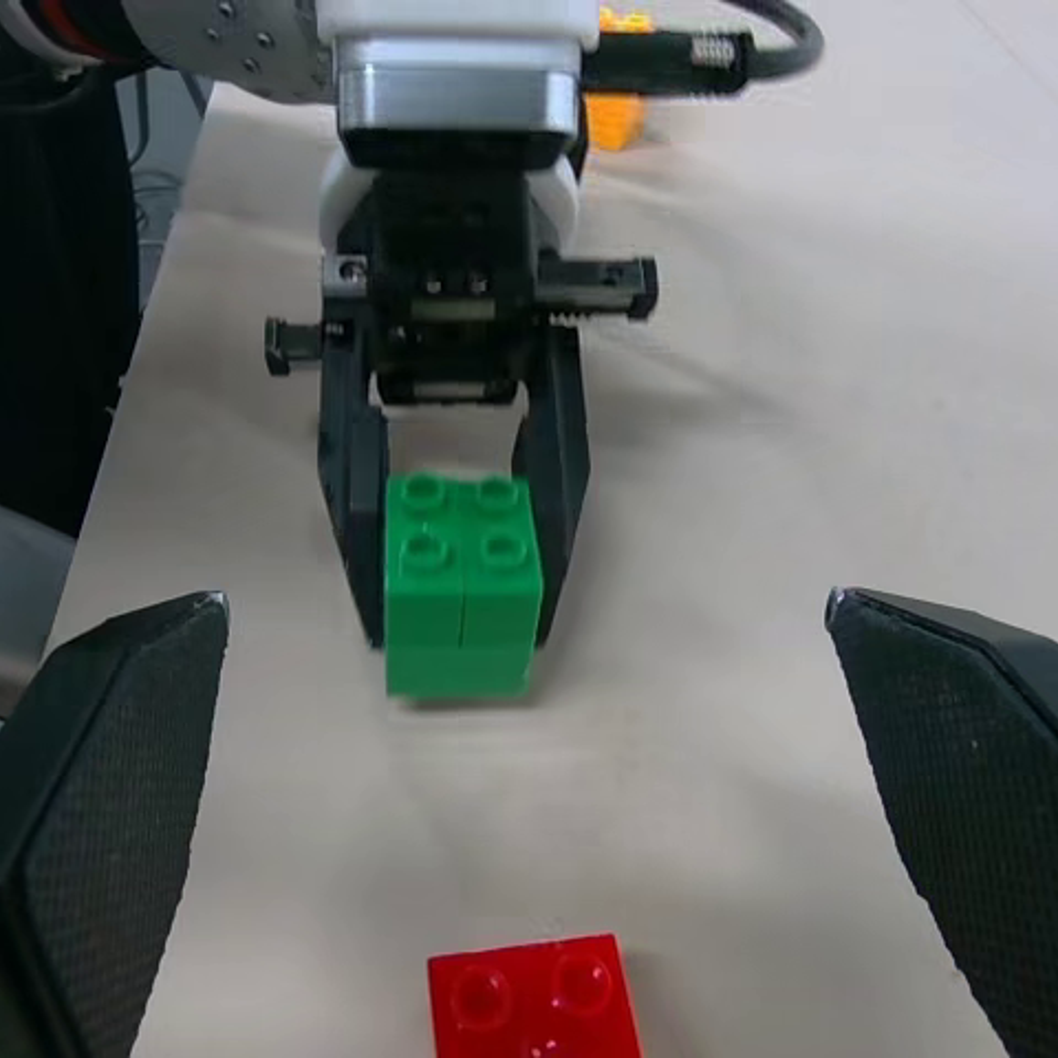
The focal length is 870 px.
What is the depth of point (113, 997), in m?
0.07
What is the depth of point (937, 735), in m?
0.08
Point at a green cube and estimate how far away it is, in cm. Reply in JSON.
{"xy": [474, 583], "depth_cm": 17.2}
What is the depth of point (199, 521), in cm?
23.2
